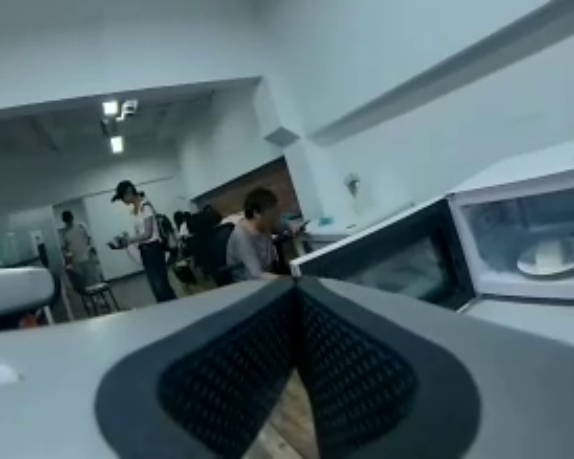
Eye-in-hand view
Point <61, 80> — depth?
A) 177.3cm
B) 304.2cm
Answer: A) 177.3cm
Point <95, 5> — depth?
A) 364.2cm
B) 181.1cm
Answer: B) 181.1cm
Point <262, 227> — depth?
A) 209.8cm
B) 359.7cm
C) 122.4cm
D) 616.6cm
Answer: A) 209.8cm
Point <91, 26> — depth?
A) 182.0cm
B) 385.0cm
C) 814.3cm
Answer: A) 182.0cm
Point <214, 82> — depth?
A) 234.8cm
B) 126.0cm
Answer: A) 234.8cm
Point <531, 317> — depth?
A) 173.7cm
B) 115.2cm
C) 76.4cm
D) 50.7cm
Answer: D) 50.7cm
